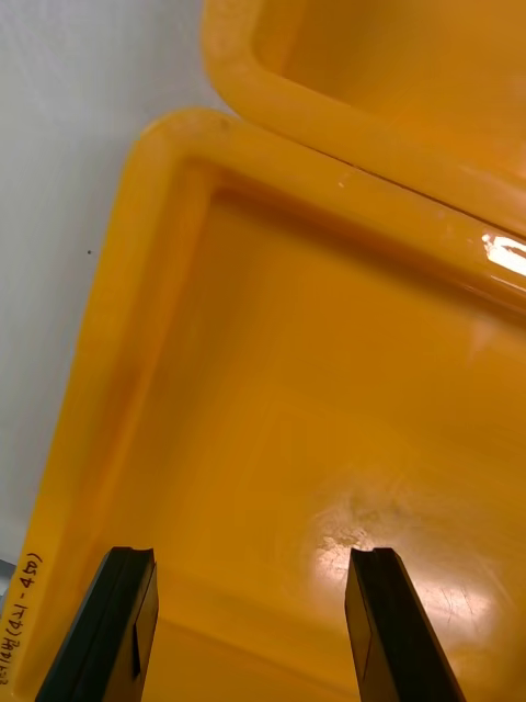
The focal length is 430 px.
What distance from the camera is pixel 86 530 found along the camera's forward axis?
0.230 m

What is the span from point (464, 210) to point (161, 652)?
0.298 m

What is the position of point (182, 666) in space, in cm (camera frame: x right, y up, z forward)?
(-4.5, -19.8, 26.8)

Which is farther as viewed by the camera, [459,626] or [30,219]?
[459,626]

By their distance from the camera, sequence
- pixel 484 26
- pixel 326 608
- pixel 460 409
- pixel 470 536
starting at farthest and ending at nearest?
pixel 326 608, pixel 470 536, pixel 460 409, pixel 484 26

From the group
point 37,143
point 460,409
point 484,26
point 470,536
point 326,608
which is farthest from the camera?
point 326,608

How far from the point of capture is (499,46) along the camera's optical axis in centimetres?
17.6

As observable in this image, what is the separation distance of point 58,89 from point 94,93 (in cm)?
1.7

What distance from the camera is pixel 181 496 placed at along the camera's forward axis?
251 mm

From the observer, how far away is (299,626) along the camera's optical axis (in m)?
0.272

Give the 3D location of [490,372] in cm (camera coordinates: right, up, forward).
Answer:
(11.9, -1.1, 21.5)

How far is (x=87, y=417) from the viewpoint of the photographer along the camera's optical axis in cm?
17.0

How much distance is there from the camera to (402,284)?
0.678ft

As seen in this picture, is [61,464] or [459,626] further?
[459,626]

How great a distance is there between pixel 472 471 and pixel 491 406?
0.125 feet

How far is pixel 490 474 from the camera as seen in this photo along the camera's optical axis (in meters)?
0.231

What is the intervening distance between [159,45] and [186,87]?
0.020 m

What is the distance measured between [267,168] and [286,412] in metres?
0.132

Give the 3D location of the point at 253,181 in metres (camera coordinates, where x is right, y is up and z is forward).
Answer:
(0.000, 0.056, 0.144)

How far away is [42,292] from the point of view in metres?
0.220

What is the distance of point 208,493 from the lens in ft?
0.818

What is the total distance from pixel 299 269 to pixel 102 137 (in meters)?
0.109
